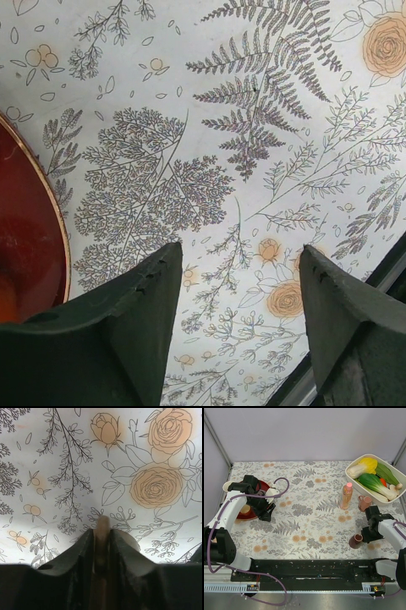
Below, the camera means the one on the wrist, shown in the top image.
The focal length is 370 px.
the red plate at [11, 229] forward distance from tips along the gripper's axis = 68 millimetres
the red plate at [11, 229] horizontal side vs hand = Left
